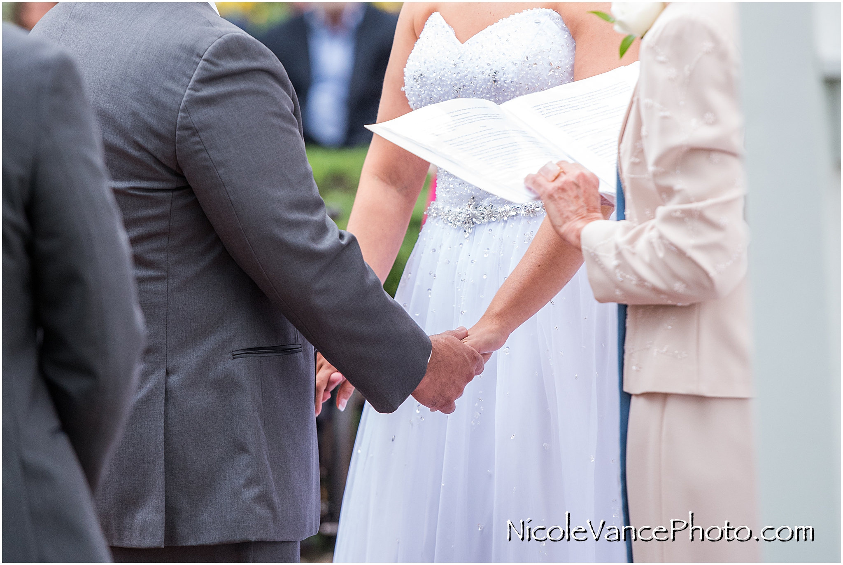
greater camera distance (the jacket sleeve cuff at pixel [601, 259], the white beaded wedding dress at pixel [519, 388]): The white beaded wedding dress
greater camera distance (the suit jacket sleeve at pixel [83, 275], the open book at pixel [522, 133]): The open book
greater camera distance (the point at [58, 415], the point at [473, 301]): The point at [473, 301]
